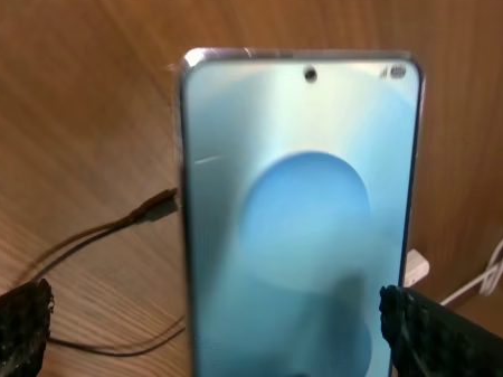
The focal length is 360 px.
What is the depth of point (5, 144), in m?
0.200
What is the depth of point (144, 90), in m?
0.215
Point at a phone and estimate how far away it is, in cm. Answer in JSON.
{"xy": [300, 120], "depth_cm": 9.6}
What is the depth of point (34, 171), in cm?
21.6
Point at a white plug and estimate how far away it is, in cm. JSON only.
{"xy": [416, 263], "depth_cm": 49.4}
